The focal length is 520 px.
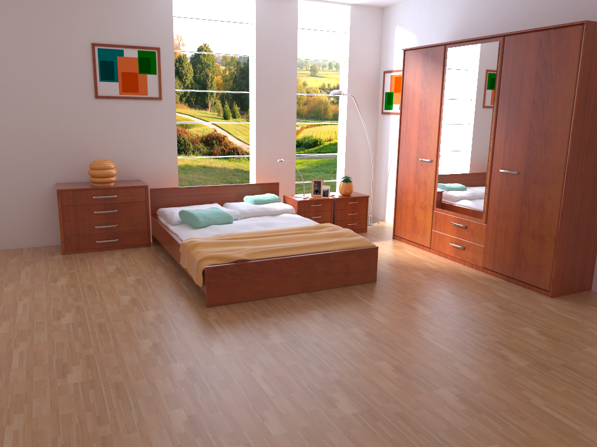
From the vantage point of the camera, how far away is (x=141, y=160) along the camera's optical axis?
5.37 meters

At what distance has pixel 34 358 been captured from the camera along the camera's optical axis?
284cm

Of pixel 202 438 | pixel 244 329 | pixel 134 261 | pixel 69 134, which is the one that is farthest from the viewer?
pixel 69 134

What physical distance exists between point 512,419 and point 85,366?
2157 millimetres

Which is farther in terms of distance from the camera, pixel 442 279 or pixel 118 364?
pixel 442 279

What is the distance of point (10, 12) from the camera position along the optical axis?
461 centimetres

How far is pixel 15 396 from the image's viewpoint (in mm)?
2474

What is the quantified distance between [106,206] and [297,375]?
9.88 feet

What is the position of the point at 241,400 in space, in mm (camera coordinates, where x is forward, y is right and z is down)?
(2474, -272, 847)

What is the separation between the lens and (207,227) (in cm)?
461

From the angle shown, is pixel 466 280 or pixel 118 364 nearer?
pixel 118 364

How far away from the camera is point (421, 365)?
2.85 metres

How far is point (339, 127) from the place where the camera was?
6.51 metres

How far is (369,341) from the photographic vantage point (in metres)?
3.13

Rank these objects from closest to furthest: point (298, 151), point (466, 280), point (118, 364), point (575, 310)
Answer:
point (118, 364) → point (575, 310) → point (466, 280) → point (298, 151)

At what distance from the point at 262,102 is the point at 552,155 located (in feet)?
10.3

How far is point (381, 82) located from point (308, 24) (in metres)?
2.07

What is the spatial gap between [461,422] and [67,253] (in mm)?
3892

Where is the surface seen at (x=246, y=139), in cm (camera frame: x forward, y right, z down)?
(796, -79, -129)

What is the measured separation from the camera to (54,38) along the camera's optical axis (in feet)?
15.8

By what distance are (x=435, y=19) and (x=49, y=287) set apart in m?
4.53

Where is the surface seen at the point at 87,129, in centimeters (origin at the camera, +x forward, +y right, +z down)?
(508, -207, -93)

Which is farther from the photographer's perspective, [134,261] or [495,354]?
[134,261]
